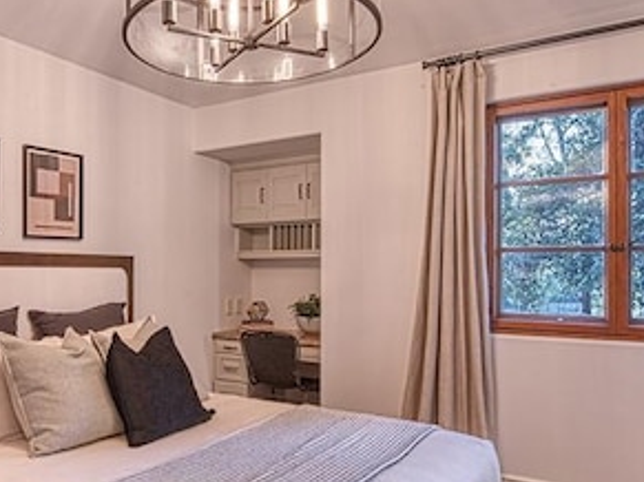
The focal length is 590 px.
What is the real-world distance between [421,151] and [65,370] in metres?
2.38

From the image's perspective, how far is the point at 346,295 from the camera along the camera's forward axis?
3831mm

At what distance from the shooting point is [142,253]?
381 centimetres

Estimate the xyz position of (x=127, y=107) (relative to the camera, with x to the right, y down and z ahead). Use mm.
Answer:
(-1270, -857, 3732)

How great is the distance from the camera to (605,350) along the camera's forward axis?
3.23 metres

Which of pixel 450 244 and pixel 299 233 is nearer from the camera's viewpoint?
pixel 450 244

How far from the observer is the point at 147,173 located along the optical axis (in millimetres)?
3877

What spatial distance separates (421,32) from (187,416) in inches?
92.5

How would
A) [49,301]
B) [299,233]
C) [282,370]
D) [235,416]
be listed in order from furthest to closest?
[299,233] → [282,370] → [49,301] → [235,416]

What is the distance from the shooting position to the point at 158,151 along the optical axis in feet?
13.1

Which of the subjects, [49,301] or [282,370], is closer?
[49,301]

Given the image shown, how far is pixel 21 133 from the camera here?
9.85 feet

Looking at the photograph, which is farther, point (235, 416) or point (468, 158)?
point (468, 158)

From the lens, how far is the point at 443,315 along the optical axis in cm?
334

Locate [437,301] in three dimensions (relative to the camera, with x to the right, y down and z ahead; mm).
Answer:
(596, 344, 3388)

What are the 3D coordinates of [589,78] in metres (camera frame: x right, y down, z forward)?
(1.30, -0.80, 3.33)

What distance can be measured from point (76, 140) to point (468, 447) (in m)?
2.63

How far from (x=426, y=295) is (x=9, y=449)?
2290 mm

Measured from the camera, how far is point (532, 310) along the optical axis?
3.49 meters

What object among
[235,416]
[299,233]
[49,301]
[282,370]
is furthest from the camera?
[299,233]

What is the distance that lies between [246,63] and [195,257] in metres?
2.33

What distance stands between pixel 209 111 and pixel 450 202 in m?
1.91

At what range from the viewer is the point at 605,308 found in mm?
3305
